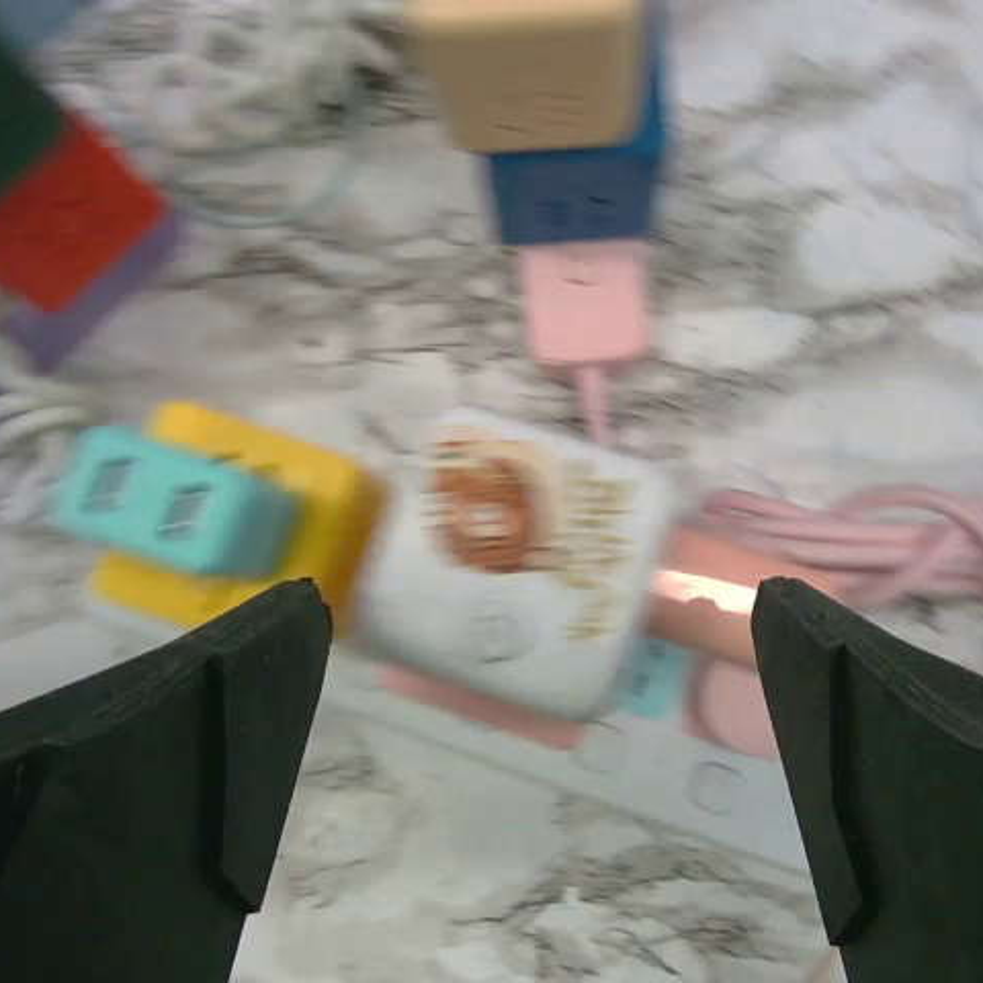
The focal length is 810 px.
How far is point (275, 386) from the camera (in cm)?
31.5
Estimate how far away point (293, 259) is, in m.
0.321
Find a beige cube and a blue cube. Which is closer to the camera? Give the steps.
Beige cube: at (529, 72), depth ≈ 20.0 cm
Blue cube: at (201, 517), depth ≈ 17.6 cm
Compare the depths: 17.6 < 20.0
Closer to the camera: blue cube
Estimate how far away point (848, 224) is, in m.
0.328
